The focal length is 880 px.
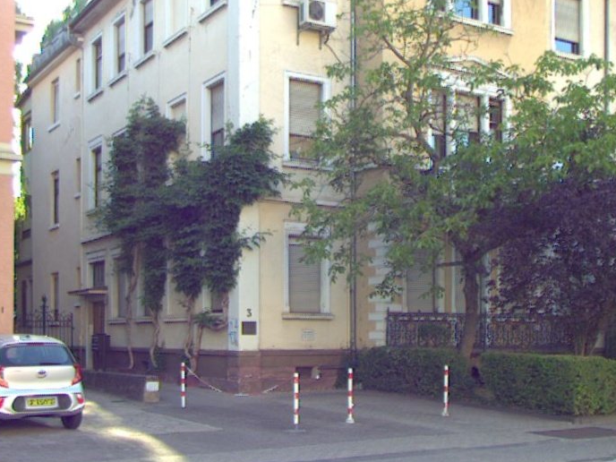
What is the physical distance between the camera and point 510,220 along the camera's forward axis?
16.7 m

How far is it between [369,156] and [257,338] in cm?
491

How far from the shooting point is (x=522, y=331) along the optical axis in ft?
79.5

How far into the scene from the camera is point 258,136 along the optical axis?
21.3 meters

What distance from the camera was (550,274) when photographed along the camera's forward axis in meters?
15.7

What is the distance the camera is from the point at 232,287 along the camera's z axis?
20.7 metres

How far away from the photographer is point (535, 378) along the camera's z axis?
1657 centimetres

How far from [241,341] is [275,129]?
5.07 meters

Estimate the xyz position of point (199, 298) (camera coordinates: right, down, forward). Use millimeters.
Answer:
(-2807, 1674, 22413)

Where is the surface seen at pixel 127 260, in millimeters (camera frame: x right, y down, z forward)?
(-5493, 867, 26519)

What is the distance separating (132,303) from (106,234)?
312 cm

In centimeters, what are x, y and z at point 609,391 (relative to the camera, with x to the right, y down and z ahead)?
(558, 289, 1660)

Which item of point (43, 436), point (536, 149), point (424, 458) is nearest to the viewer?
point (424, 458)

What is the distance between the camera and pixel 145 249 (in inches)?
962

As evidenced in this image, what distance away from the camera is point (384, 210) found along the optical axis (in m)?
17.9

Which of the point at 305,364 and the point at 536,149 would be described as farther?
the point at 305,364

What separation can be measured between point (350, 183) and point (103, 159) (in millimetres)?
11475

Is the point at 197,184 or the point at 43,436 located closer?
the point at 43,436

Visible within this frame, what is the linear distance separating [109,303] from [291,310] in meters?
8.70

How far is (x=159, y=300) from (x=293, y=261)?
4663 mm

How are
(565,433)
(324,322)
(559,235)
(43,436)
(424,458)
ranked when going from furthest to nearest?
(324,322)
(559,235)
(565,433)
(43,436)
(424,458)

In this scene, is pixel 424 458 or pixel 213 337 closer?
pixel 424 458

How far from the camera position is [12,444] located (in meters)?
11.6
